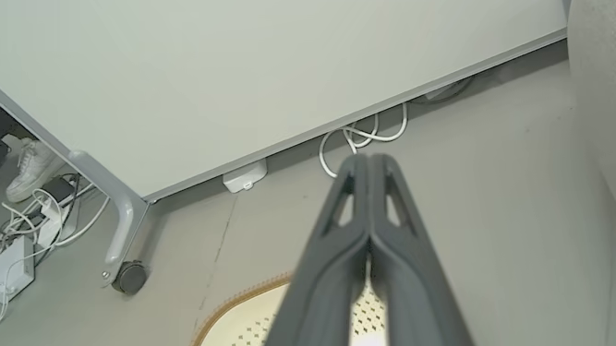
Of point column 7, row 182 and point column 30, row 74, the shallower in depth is point column 30, row 74.
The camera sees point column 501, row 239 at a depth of 603 mm.
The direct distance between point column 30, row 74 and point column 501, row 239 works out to 820 mm.
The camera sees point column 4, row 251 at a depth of 1370 mm.
